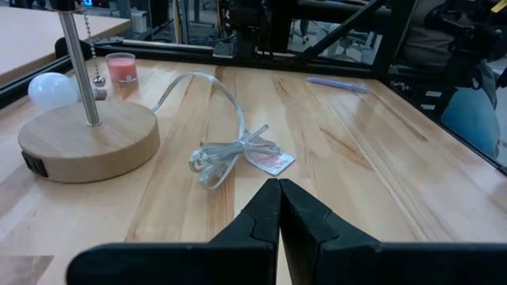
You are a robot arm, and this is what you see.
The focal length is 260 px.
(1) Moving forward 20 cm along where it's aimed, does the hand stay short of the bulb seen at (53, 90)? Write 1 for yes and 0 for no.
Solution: 1
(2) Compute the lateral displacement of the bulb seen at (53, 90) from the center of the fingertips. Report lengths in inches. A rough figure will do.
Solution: 11 in left
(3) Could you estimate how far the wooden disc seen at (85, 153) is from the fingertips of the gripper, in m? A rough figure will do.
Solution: 0.23 m
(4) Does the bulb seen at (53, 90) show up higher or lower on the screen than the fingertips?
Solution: higher
